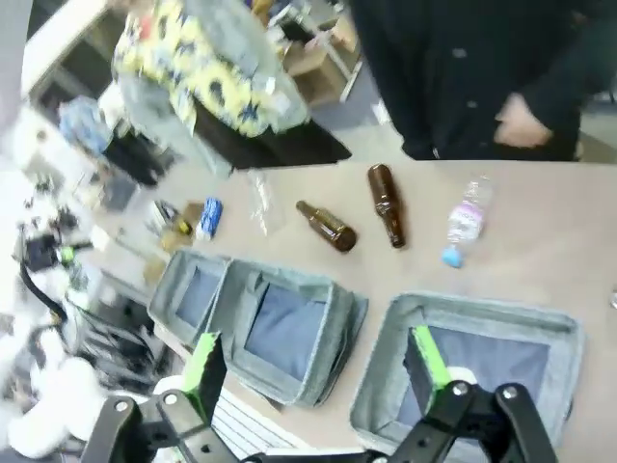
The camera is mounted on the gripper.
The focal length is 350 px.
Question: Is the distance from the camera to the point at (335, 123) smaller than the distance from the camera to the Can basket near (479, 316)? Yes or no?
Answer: No

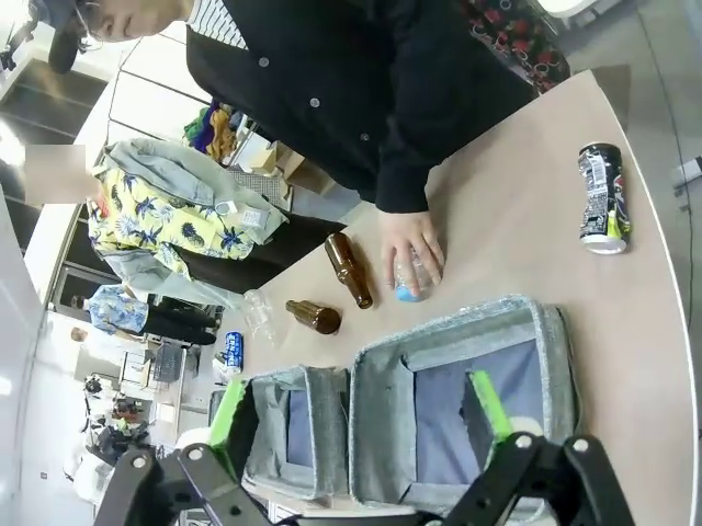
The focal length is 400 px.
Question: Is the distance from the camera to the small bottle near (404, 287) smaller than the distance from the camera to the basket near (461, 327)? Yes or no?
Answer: No

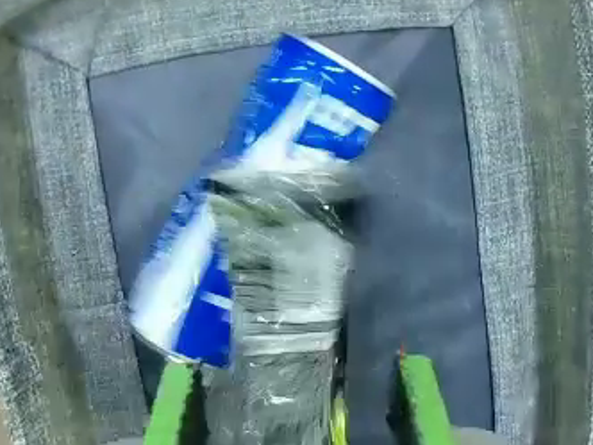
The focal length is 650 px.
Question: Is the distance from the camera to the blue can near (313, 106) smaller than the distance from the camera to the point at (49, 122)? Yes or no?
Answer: Yes

